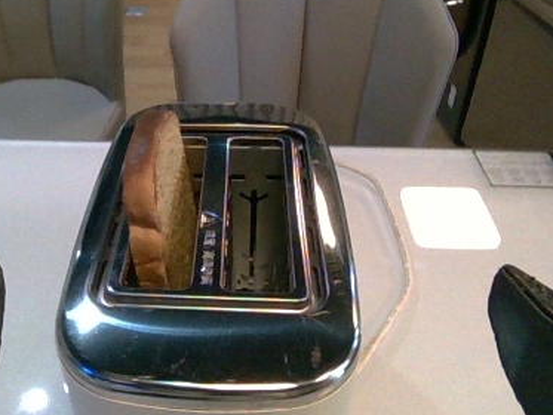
To point my fingers straight at the silver toaster at pixel column 212, row 360, up or down in my image?
Answer: Down
Moving forward 0.2 metres along where it's aimed, does the hand stay short of the silver toaster at pixel column 212, row 360? Yes or no?
Answer: No
